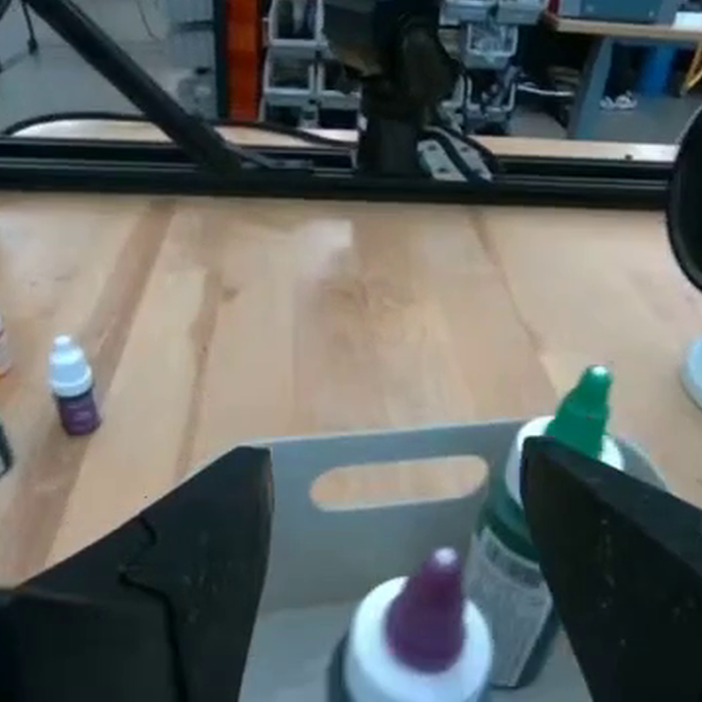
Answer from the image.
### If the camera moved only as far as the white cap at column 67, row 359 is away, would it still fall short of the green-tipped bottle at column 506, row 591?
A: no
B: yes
A

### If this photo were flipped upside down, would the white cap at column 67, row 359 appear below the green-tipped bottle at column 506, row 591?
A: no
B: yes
B

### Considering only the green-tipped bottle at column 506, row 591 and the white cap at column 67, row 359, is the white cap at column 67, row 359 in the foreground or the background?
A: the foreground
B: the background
B

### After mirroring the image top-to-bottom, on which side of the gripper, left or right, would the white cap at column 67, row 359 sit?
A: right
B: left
B

